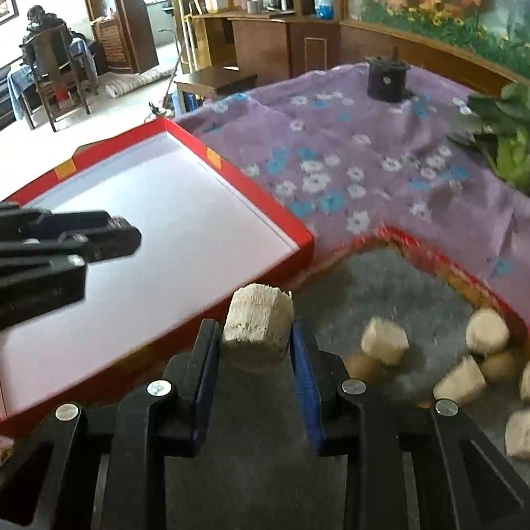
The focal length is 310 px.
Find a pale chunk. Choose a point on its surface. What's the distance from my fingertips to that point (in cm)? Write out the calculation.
Where the fingertips would meet: at (252, 336), depth ≈ 12.9 cm
Pale chunk: at (258, 322), depth ≈ 11.2 cm
Ahead = object depth − fingertip depth = 11.2 − 12.9 = -1.7 cm
Right of the fingertips ≈ 0.2 cm
Down from the fingertips ≈ -1.0 cm
Straight-line distance = √(ahead² + right² + down²) = √((-1.7)² + 0.2² + (-1.0)²) = 2.0 cm
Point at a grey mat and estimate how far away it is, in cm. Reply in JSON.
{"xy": [422, 296], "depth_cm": 18.1}
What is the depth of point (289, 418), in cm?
14.7
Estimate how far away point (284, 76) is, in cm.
135.7
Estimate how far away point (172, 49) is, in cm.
341.4
